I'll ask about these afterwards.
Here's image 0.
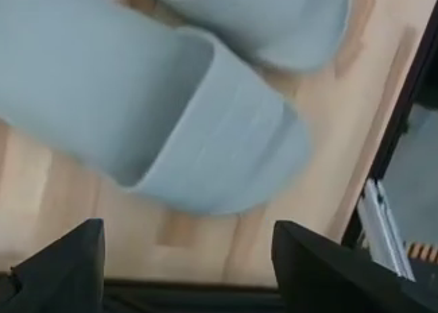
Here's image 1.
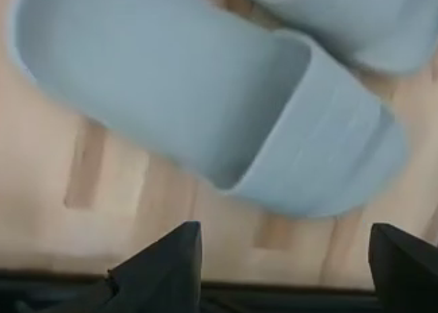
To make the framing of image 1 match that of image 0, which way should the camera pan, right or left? right
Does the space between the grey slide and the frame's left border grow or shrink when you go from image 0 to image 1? grow
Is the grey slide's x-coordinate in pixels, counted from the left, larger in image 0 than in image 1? no
